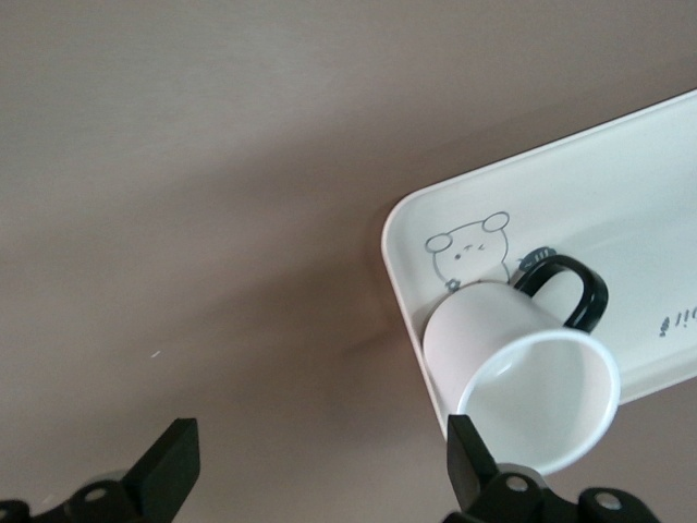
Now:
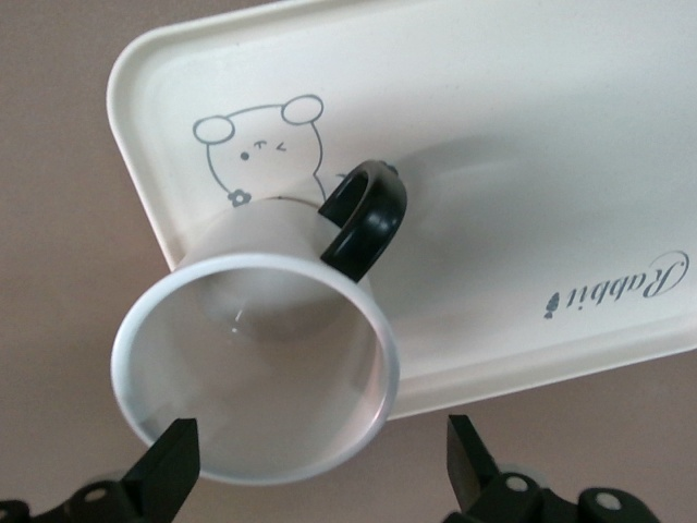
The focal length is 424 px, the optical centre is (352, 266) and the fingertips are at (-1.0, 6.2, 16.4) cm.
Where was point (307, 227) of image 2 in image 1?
[527, 302]
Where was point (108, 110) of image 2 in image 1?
[383, 244]
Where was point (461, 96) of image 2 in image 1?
[597, 197]
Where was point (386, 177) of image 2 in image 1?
[589, 270]
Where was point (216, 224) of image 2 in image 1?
[450, 307]
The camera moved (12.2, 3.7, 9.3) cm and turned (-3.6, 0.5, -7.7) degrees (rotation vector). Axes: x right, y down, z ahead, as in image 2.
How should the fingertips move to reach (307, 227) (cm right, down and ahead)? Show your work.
In image 1: (527, 302)
Lens distortion: small
Without the rotation = (527, 302) rotated by (3.6, -0.5, 7.7) degrees = (517, 298)
Shift in x = 517 - 307 = 210 px
Pixels from centre = 517 - 352 = 165 px
Depth = (focal length * move right - pixels from centre * move ahead) / shift = (424 * 12.2 - 165 * 9.3) / 210 = (5172.8 - 1534.5) / 210 = 3638.3 / 210 = 17.3 cm
Right of the camera = (x - centre x) * depth / focal length = (307 - 352) * 17.3 / 424 = -1.8 cm
Down from the camera = (y - centre y) * depth / focal length = (227 - 266) * 17.3 / 424 = -1.6 cm
From the fingertips = (right, down, depth) - fingertips = (-1.8, -1.6, 17.3) - (-1.0, 6.2, 16.4) = (-0.8, -7.8, 0.9) cm
Between the fingers? no
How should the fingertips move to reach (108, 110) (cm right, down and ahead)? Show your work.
In image 1: (383, 244)
Lens distortion: small
Without the rotation = (383, 244) rotated by (3.6, -0.5, 7.7) degrees = (384, 221)
Shift in x = 384 - 108 = 276 px
Pixels from centre = 384 - 352 = 32 px
Depth = (focal length * move right - pixels from centre * move ahead) / shift = (424 * 12.2 - 32 * 9.3) / 276 = (5172.8 - 297.6) / 276 = 4875.2 / 276 = 17.7 cm
Right of the camera ≈ -10.4 cm
Down from the camera ≈ -6.5 cm
From the fingertips = (right, down, depth) - fingertips = (-10.4, -6.5, 17.7) - (-1.0, 6.2, 16.4) = (-9.4, -12.7, 1.3) cm
Between the fingers? no
